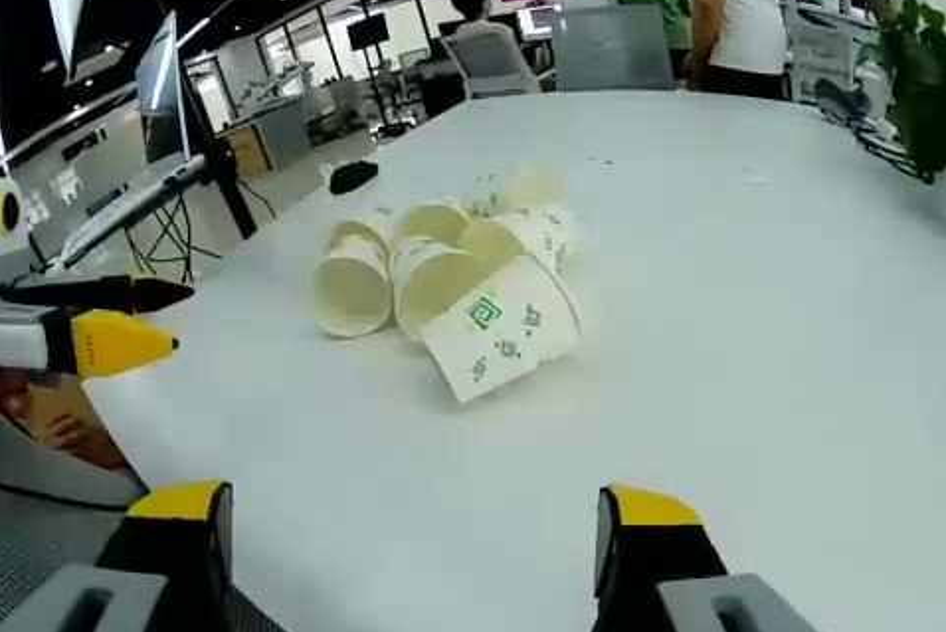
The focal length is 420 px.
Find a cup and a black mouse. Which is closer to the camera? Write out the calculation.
Cup: pixel (513, 323), depth ≈ 22.5 cm
Black mouse: pixel (355, 175), depth ≈ 70.0 cm
Compare the depths: 22.5 < 70.0
Answer: cup
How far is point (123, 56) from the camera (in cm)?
373.5
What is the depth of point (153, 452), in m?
0.289
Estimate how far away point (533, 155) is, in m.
0.606
